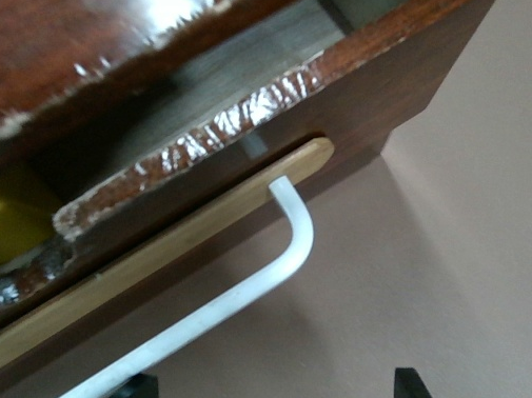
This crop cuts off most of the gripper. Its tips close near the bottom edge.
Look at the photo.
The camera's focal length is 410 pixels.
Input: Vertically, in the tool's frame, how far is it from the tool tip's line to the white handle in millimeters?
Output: up: 50
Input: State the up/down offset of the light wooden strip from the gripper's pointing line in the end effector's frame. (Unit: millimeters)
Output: up: 43
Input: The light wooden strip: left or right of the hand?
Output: left
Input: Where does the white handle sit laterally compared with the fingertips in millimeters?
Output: right: 2
